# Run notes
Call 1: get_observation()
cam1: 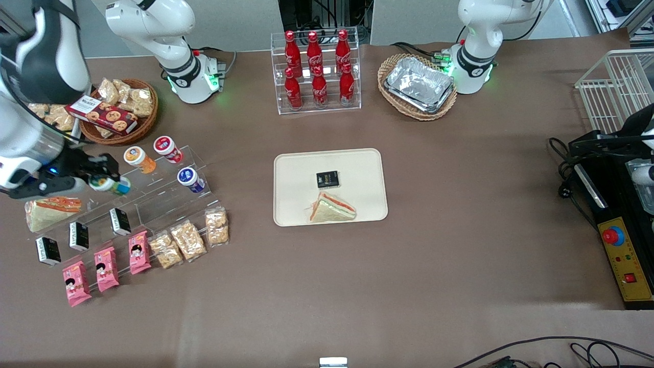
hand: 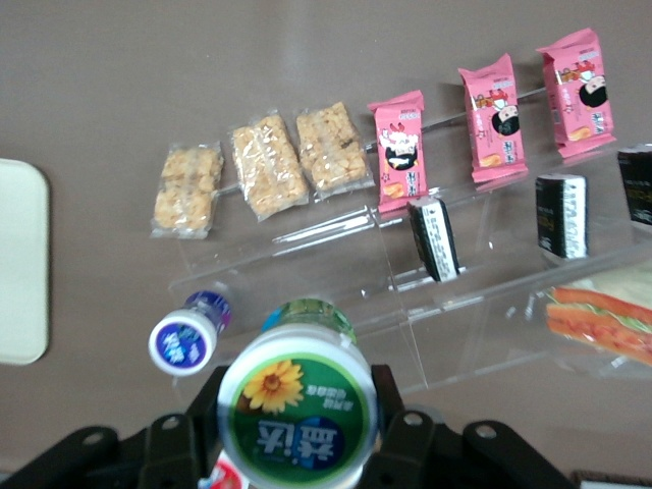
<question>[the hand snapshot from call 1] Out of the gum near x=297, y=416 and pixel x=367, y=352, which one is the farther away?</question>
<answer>That would be pixel x=367, y=352.</answer>
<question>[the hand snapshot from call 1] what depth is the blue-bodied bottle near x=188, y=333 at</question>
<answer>It's roughly 13.4 inches from the lens.</answer>
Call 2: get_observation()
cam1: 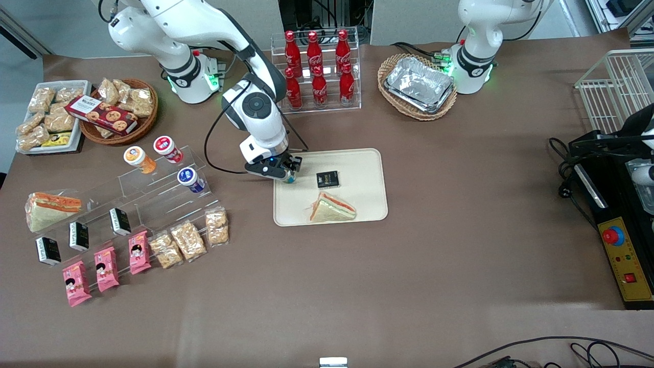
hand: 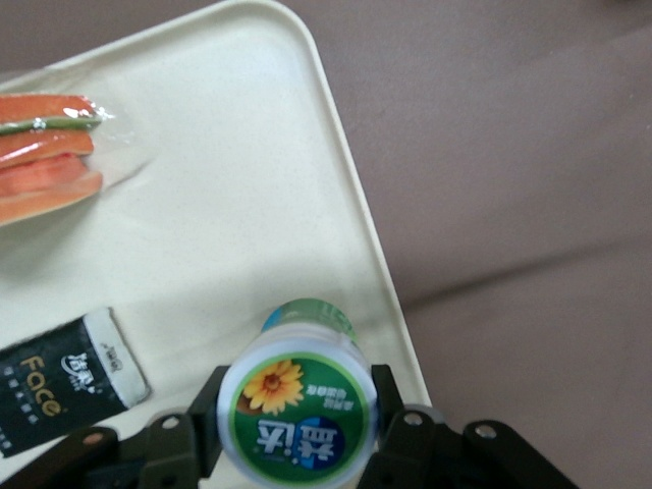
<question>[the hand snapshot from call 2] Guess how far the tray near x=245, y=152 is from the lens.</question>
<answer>Somewhere near 8.2 inches.</answer>
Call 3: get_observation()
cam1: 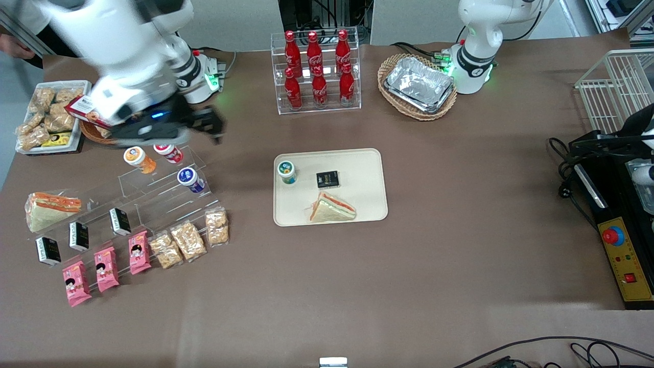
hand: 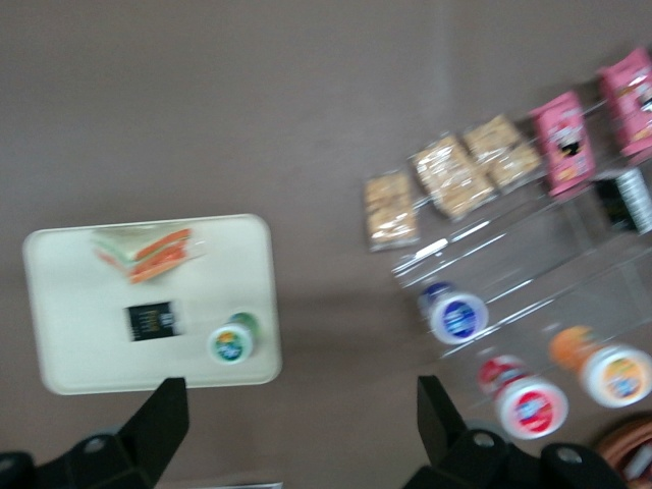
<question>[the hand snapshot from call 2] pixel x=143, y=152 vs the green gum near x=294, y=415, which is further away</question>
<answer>I think pixel x=143, y=152.</answer>
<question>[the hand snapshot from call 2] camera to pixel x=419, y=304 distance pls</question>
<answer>Roughly 8.5 inches from the viewpoint.</answer>
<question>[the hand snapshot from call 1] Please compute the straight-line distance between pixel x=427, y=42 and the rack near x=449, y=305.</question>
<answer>About 12.7 inches apart.</answer>
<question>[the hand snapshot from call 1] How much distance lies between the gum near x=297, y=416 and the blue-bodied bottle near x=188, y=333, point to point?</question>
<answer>The distance is about 9.5 inches.</answer>
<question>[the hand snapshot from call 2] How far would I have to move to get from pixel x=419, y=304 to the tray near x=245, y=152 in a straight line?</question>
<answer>Estimated: 4.9 inches.</answer>
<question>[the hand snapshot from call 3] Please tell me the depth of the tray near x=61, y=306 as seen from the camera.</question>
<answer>Approximately 24.4 inches.</answer>
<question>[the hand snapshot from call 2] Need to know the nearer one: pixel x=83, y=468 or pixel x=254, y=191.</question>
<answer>Pretty sure it's pixel x=83, y=468.</answer>
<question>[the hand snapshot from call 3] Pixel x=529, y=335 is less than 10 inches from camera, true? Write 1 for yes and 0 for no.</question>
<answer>0</answer>
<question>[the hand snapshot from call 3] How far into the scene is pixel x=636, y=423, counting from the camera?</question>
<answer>23.2 inches or so.</answer>
